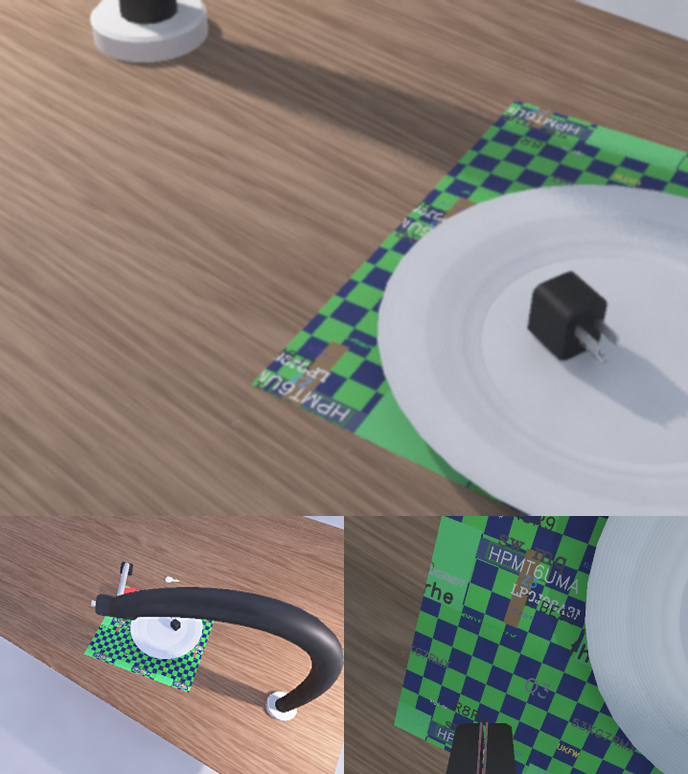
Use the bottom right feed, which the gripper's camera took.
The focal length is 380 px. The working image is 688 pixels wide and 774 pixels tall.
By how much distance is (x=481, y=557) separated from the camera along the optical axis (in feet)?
0.875

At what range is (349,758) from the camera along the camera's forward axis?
35.3cm

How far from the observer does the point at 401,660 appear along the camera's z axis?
30.7 cm

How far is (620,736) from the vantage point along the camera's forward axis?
0.880ft

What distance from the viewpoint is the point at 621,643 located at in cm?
24.0

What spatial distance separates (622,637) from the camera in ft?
0.783
